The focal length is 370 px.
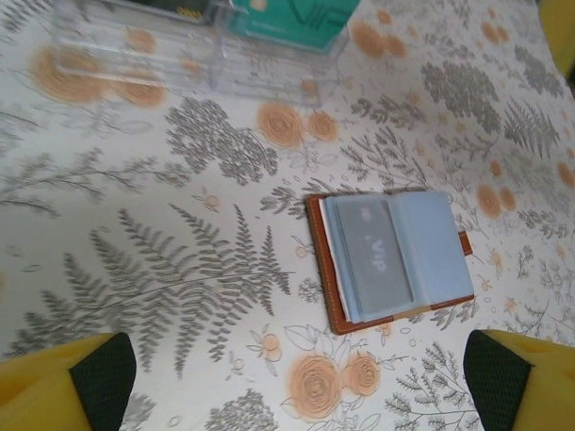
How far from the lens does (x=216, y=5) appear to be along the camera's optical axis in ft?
0.789

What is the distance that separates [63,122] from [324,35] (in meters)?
0.198

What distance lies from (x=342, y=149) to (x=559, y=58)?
18.3cm

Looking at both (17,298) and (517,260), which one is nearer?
(17,298)

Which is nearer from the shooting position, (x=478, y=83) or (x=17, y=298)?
(x=17, y=298)

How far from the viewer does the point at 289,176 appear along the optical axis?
284mm

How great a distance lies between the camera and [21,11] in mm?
224

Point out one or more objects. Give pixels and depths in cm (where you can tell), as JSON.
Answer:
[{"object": "card holder", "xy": [387, 261], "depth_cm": 28.9}, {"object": "teal-green card", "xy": [288, 8], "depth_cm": 26.1}, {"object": "clear tray", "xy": [175, 54]}, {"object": "table", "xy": [128, 223], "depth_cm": 21.7}, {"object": "grey card", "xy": [367, 256], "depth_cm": 28.1}]

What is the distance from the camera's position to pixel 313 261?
27.0 cm

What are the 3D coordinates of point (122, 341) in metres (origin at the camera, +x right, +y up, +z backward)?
(-0.041, -0.031, -0.090)

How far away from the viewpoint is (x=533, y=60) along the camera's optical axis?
23.38 inches

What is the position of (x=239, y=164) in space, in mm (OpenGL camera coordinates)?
(-34, 37, -266)

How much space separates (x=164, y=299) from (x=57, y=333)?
0.054 meters

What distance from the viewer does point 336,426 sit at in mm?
239

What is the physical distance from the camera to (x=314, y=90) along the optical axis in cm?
32.5

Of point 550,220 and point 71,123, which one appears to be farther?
point 550,220

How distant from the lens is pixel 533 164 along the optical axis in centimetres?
48.4

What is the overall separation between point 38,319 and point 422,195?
0.291 meters
